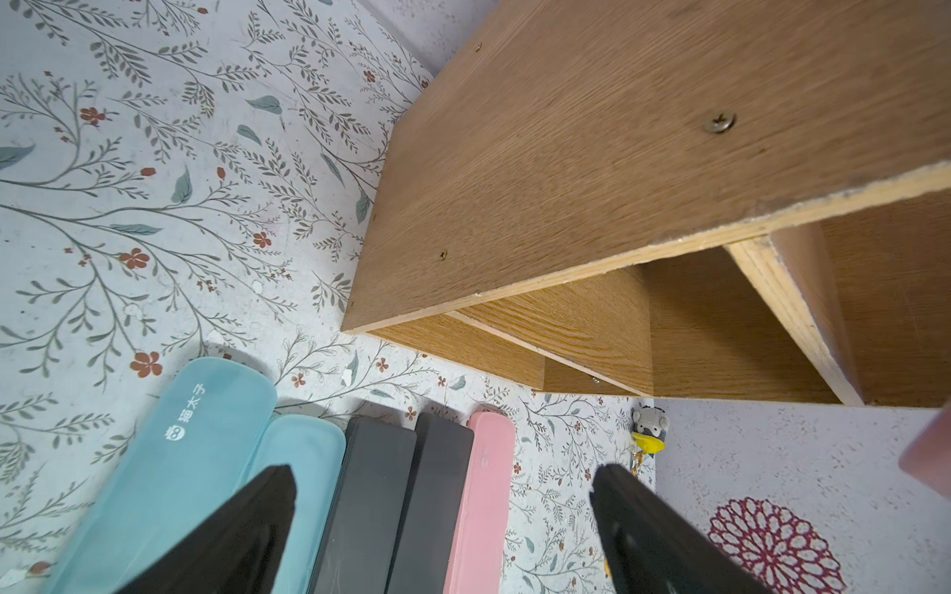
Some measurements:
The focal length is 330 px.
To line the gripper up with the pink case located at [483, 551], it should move 0.04 meters to the right and 0.35 meters down.
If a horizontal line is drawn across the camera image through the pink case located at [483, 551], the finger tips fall above it.
